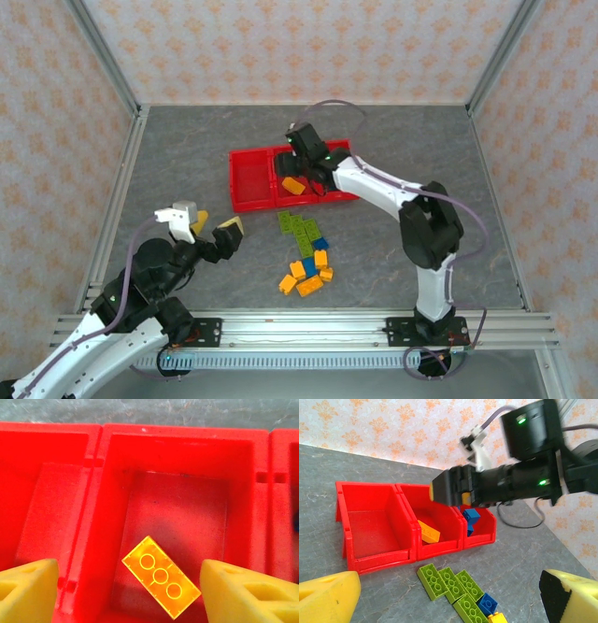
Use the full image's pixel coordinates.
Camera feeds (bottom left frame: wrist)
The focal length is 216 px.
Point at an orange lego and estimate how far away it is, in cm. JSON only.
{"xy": [161, 576], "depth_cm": 18.2}
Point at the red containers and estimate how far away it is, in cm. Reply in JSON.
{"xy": [98, 429], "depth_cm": 17.4}
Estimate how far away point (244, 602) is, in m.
0.06
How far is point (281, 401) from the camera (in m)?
0.23
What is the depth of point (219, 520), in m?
0.20
